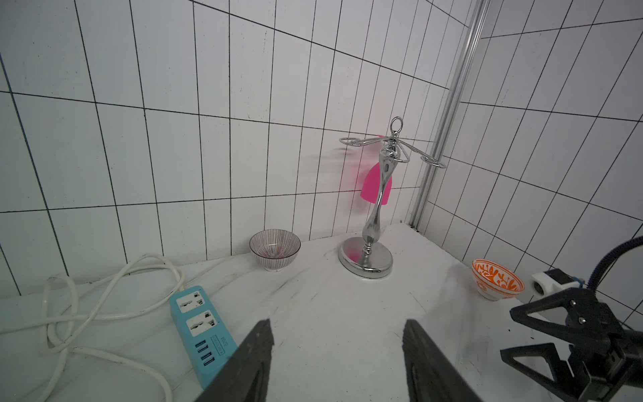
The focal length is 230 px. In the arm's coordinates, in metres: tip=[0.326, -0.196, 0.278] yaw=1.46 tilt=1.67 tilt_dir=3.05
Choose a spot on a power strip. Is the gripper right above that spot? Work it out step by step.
Power strip: at (208, 342)
Spot straight below the gripper: below the image
Error right in the image ≈ -0.134 m
Error up in the image ≈ 0.154 m
Image right, in the arm's axes = (cos(yaw), sin(yaw)) = (cos(1.46), sin(1.46)) = (0.111, 0.994)
Image up, in the arm's axes = (-sin(yaw), cos(yaw)) = (-0.994, 0.111)
Move = error right * image right + error up * image up = -0.134 * (0.111, 0.994) + 0.154 * (-0.994, 0.111) = (-0.168, -0.116) m
Target = tip + move = (0.326, -0.196) + (-0.168, -0.116) = (0.158, -0.312) m
Length of the move = sqrt((-0.168)^2 + (-0.116)^2) = 0.204 m
Lined up (within 0.02 m)? 0.204 >= 0.02, so no
